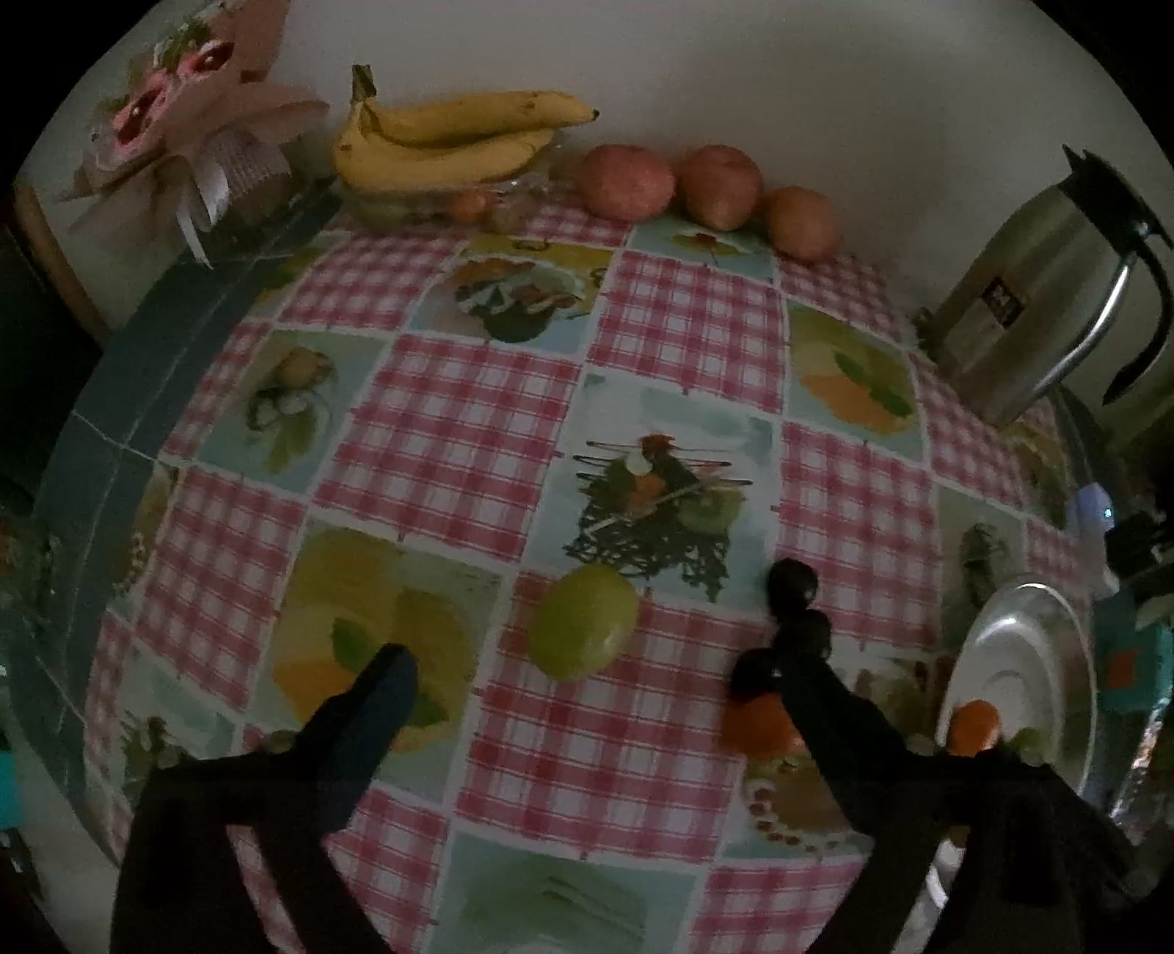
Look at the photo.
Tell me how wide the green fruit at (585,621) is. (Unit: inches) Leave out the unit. 1.5
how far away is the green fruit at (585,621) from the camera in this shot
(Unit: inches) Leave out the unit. 6.7
